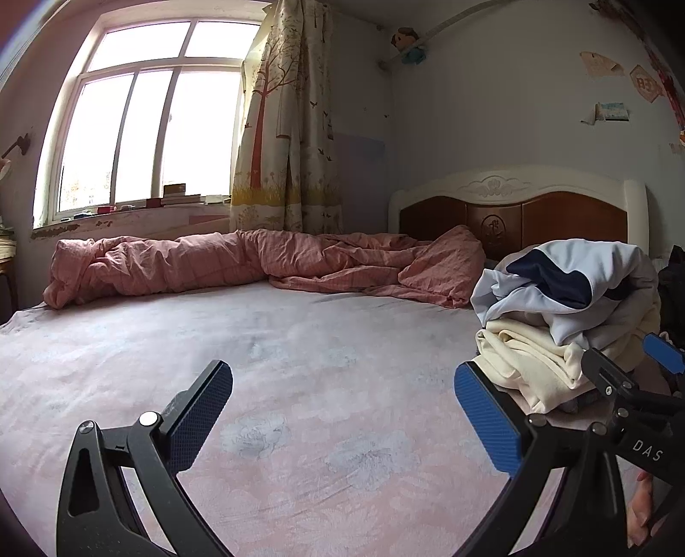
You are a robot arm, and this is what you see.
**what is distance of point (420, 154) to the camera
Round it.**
About 55 in.

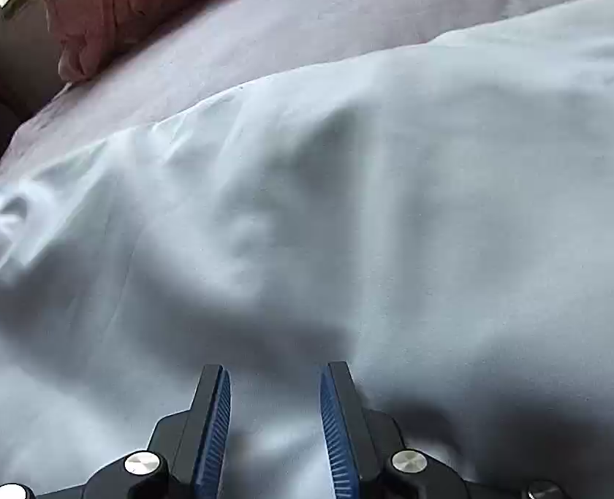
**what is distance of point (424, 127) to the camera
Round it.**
About 6 in.

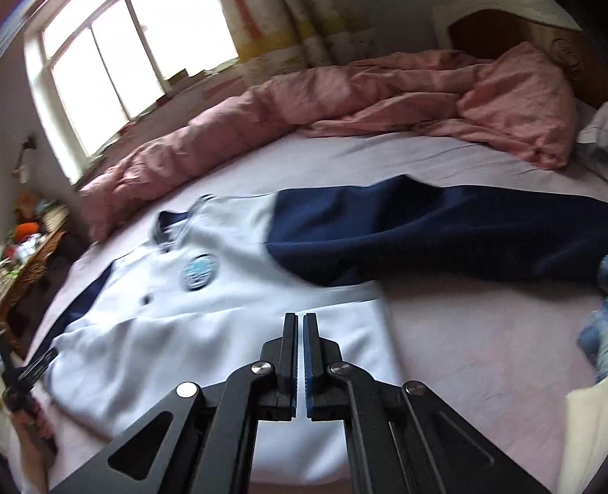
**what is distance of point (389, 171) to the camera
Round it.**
About 13 in.

